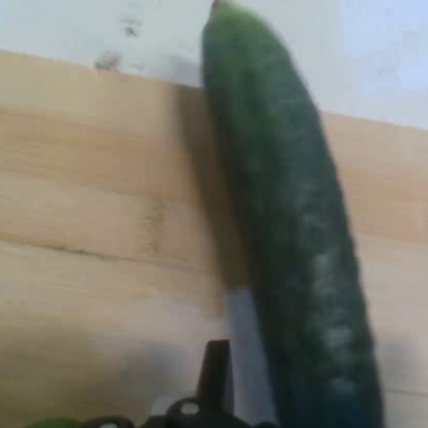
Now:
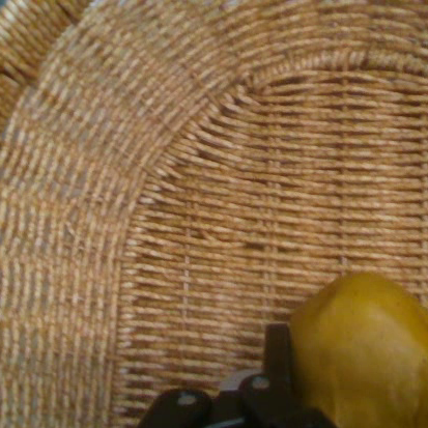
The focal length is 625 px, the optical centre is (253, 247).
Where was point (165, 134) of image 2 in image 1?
out of view
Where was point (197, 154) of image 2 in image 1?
out of view
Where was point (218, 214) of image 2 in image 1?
out of view
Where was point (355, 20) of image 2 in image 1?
out of view
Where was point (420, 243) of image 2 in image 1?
out of view
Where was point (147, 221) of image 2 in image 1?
out of view
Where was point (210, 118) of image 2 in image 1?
out of view
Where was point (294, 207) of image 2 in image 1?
out of view
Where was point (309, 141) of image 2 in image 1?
out of view
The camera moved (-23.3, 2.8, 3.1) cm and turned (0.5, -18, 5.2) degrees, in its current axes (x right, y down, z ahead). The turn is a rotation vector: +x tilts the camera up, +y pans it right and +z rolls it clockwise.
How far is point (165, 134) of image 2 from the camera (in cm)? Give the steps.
Match in image 1: out of view, so can't triangulate
Depth ≈ 23.8 cm
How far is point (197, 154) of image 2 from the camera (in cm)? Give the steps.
Match in image 1: out of view, so can't triangulate
Depth ≈ 24.2 cm
